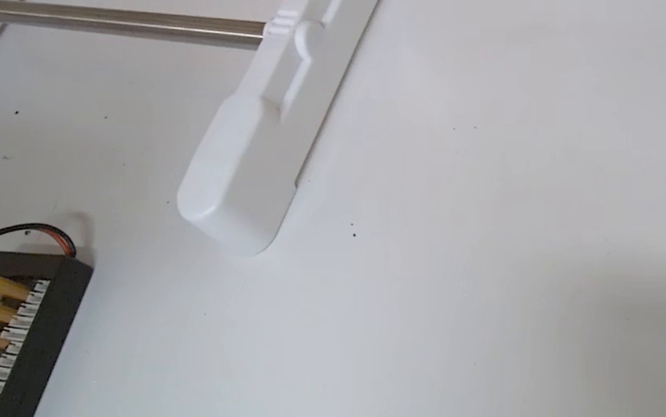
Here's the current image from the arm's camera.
**Question:** Does the point at (463, 402) lie beyond 40 centimetres of the camera?
**Answer:** no

**Question:** The point at (463, 402) from the point at (378, 380), distance?
**Answer:** About 4.5 centimetres, straight-line.

**Question:** distance camera the point at (616, 51)
**Answer:** I'd estimate 27.2 centimetres.

**Question:** depth check: the point at (138, 89) vs the point at (342, 242), which is farther
**Answer:** It would be the point at (138, 89).

**Question:** Verify: the point at (151, 312) has smaller depth from the camera than the point at (388, 254).
**Answer:** no

